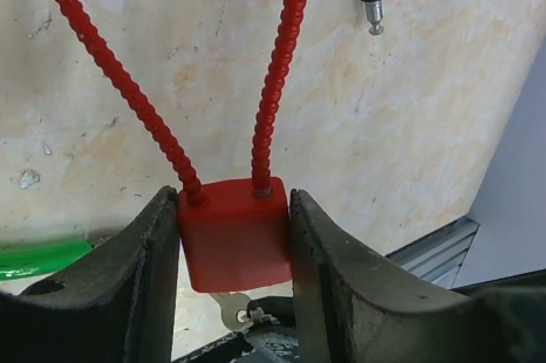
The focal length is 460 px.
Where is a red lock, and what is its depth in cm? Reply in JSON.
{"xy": [234, 234], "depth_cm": 13.4}
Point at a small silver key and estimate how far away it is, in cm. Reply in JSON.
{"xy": [232, 303], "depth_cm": 17.4}
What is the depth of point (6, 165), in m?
0.186
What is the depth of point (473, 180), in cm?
59.7
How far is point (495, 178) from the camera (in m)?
0.646
